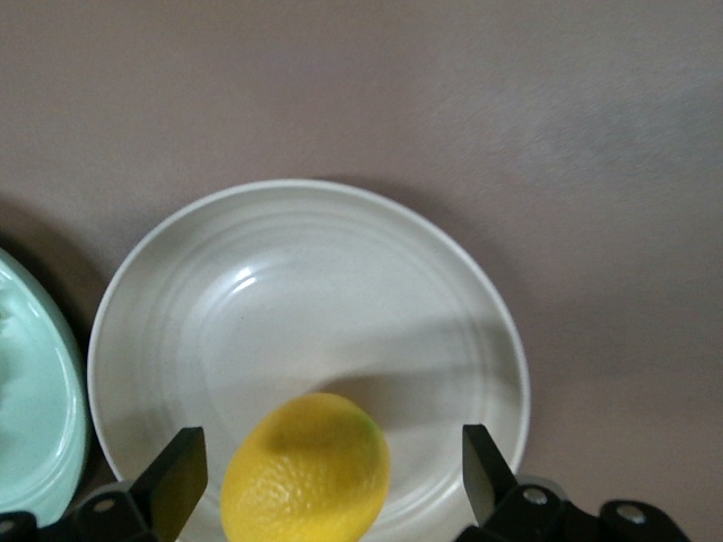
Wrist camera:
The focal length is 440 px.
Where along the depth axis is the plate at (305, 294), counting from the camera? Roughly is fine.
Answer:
Approximately 20 centimeters.
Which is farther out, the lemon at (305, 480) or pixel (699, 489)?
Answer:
Pixel (699, 489) is further.
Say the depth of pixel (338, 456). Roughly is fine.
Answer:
Somewhere near 16 centimeters.
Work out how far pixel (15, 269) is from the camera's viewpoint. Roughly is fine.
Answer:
It's about 20 centimeters away.
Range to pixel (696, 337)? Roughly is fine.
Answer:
Somewhere near 20 centimeters.
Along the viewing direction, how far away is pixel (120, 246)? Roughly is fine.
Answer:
Roughly 21 centimeters.
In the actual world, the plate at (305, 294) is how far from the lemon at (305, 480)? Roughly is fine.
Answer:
Straight line: 8 centimeters.
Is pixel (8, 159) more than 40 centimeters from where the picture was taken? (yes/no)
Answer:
No.
